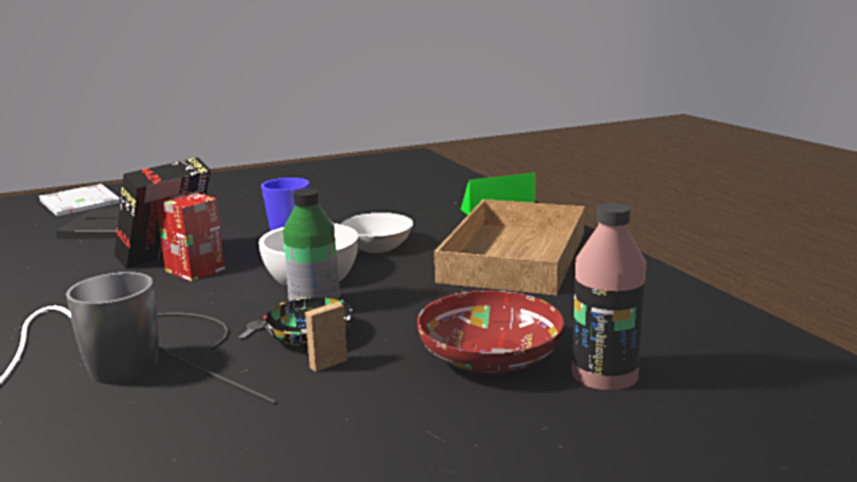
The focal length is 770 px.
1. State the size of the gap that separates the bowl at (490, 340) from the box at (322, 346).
7.5 cm.
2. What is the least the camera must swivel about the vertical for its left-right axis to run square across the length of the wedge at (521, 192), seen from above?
73 degrees.
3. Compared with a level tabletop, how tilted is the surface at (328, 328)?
90 degrees.
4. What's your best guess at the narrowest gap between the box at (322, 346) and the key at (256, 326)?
11.0 cm.
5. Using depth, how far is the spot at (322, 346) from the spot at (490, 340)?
18.6 cm.
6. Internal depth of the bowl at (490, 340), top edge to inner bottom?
4.1 cm.
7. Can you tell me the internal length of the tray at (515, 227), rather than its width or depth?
24.0 cm.
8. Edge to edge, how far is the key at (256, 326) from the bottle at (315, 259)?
4.0 cm.
